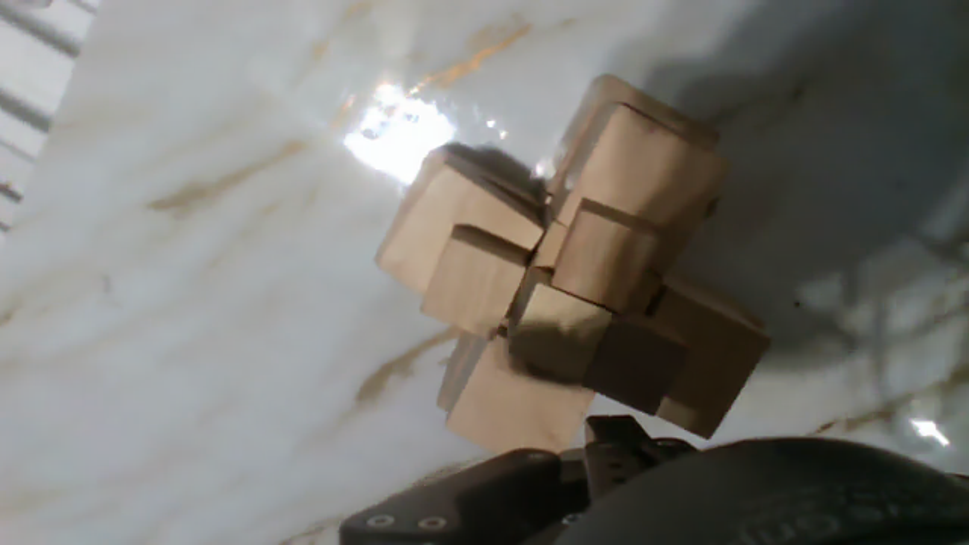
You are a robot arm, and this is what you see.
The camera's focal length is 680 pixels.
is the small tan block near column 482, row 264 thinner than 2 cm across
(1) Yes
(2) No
2
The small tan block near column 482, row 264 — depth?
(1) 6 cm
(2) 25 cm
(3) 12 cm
2
